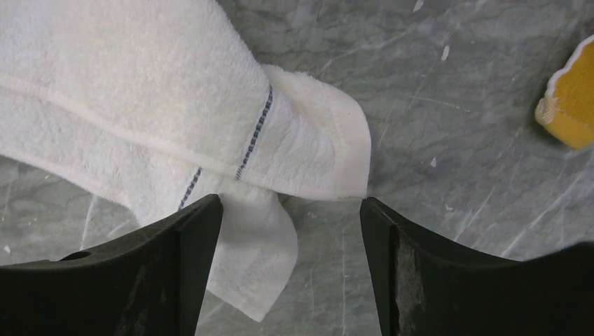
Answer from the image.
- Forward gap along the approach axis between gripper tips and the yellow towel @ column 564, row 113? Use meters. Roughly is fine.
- The yellow towel @ column 564, row 113: 0.06 meters.
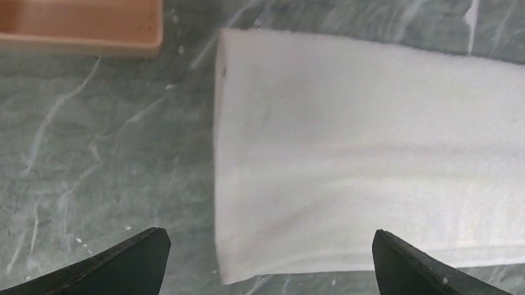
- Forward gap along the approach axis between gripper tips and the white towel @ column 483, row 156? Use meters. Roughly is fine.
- The white towel @ column 483, row 156: 0.12 meters.
